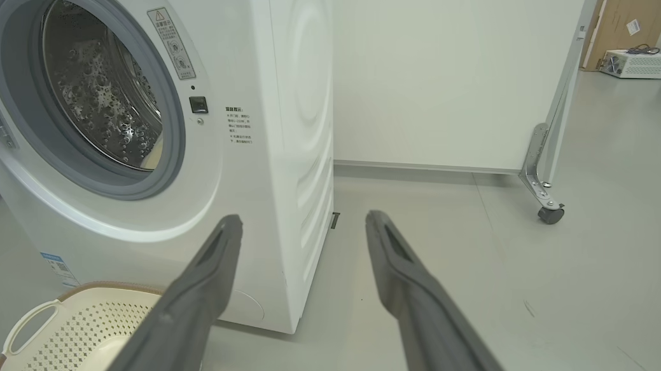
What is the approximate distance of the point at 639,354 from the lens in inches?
23.11

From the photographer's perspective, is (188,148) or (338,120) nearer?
(188,148)

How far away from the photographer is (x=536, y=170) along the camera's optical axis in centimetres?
103.5

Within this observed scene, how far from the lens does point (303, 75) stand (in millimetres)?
482

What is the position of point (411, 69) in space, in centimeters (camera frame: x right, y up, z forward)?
(23.3, 33.7, 93.1)

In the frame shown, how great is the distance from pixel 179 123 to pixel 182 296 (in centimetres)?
38.6

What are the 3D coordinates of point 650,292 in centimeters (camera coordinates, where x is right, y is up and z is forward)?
(69.4, -23.3, 70.9)

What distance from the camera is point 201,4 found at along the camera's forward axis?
0.306 metres

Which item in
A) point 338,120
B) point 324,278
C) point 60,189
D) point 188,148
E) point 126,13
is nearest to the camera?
point 126,13

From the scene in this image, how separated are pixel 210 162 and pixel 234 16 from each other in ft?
0.646

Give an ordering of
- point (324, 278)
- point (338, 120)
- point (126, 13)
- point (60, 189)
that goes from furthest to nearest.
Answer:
point (338, 120), point (324, 278), point (60, 189), point (126, 13)

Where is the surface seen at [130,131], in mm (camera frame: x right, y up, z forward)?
(-437, 117, 651)

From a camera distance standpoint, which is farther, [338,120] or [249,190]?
[338,120]

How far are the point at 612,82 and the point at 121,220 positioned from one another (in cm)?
290.8

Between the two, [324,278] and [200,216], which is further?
[324,278]

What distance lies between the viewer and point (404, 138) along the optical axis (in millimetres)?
1046

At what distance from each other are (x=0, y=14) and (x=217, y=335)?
624mm

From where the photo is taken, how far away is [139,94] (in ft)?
2.277

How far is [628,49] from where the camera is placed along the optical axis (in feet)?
7.526

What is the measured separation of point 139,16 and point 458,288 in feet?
2.511

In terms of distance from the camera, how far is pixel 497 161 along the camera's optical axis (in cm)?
104.8

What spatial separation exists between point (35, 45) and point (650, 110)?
2.476 metres

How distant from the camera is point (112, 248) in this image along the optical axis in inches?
22.03
